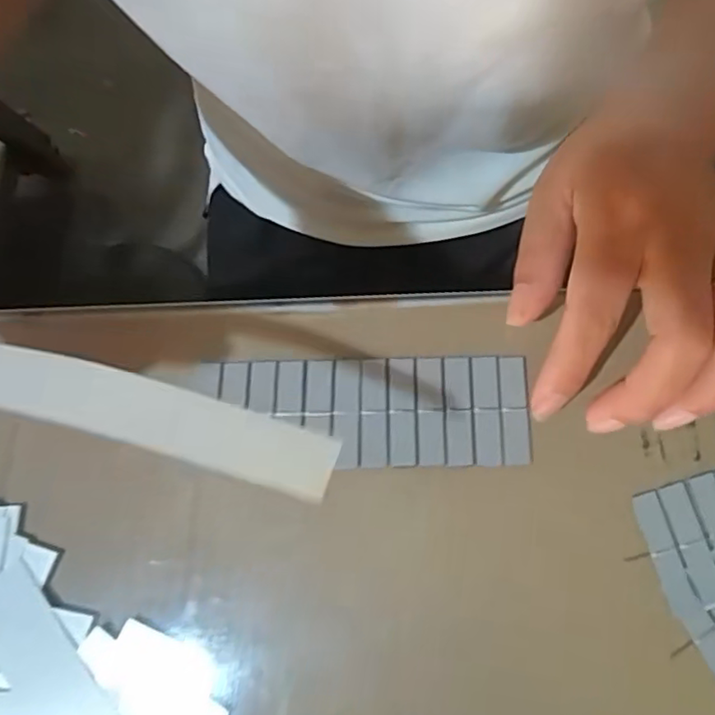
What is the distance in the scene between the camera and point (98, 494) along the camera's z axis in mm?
257

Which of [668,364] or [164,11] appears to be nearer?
[668,364]

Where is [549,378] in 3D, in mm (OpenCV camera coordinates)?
(69, 7, 207)

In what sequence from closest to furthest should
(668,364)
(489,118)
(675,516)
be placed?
(668,364), (675,516), (489,118)

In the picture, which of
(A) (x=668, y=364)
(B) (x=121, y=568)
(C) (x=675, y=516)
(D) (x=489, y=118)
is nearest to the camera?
(A) (x=668, y=364)

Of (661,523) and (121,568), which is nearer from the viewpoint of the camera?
(661,523)

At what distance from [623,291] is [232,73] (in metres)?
0.181

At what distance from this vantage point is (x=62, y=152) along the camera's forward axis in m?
1.195

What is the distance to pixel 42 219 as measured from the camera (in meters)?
1.189

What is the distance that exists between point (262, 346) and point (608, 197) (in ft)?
0.469

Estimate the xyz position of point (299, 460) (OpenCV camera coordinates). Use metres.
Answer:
(-0.013, 0.026, 0.178)

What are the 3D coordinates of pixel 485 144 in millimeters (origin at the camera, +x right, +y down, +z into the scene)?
(73, -120, 314)

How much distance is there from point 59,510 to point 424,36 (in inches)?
8.89

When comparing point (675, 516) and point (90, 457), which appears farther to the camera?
point (90, 457)

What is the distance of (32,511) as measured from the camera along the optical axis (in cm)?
25.9

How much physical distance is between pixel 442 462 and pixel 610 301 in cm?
8.5

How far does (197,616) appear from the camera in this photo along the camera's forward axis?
24.0 cm

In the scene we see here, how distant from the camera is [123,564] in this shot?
24.8cm

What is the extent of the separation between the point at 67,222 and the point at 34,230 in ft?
0.203

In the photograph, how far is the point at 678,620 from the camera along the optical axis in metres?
0.202

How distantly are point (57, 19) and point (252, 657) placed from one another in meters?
1.258

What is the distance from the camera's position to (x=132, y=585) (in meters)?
0.245

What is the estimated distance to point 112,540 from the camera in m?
0.251
